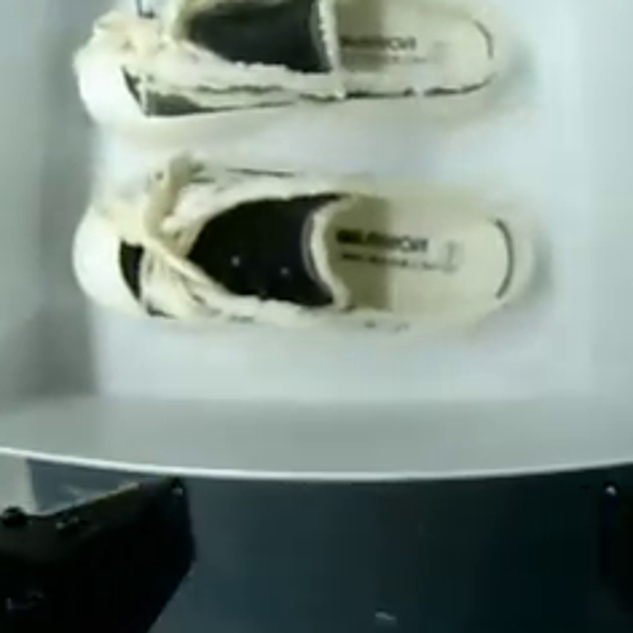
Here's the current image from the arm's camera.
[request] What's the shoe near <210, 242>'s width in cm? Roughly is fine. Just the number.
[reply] 7
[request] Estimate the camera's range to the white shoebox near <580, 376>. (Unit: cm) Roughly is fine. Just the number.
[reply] 35
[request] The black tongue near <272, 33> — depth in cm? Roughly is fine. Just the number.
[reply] 27
